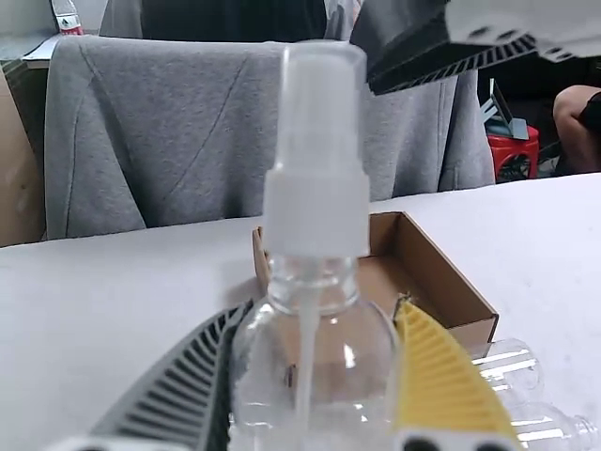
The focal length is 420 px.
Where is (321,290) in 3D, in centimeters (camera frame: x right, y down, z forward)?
(0.6, 1.8, 12.1)

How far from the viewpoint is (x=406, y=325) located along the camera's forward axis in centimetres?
14.0

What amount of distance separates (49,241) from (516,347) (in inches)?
18.73

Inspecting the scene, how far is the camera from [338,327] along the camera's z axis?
0.404 ft

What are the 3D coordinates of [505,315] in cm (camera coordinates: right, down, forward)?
(17.7, 7.7, 37.0)

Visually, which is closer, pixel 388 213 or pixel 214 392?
pixel 214 392

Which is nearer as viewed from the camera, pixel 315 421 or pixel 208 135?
pixel 315 421

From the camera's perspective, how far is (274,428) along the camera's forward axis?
12.4 cm

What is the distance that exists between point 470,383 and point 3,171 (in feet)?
3.43

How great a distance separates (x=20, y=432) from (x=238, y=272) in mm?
209

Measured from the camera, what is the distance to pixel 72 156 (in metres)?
0.43

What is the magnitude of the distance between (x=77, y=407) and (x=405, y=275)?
0.30 meters

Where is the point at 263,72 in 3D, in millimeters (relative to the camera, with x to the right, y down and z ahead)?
(-36, -147, 407)

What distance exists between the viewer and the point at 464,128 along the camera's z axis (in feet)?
1.68

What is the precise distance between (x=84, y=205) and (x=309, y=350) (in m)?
0.41

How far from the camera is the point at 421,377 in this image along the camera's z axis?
0.386 feet

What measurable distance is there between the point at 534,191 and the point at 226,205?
39.4 centimetres

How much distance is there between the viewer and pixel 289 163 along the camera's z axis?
114 mm

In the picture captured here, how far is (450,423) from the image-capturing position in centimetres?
10.0

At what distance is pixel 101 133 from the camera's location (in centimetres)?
42.6

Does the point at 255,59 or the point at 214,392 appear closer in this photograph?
the point at 214,392
